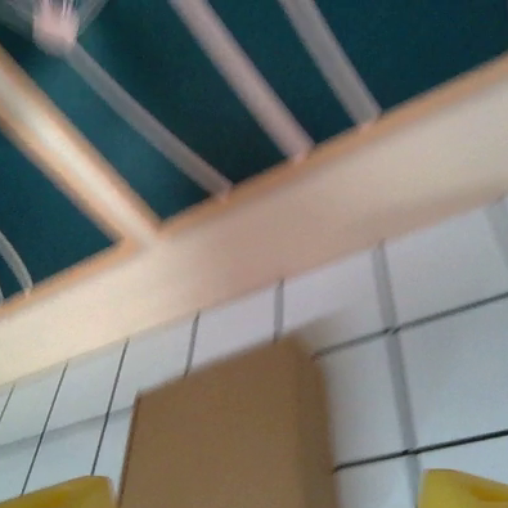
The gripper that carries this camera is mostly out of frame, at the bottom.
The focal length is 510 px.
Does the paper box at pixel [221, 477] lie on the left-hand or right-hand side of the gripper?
left

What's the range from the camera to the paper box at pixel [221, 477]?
12.7 inches

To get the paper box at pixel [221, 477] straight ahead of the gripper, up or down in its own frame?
down

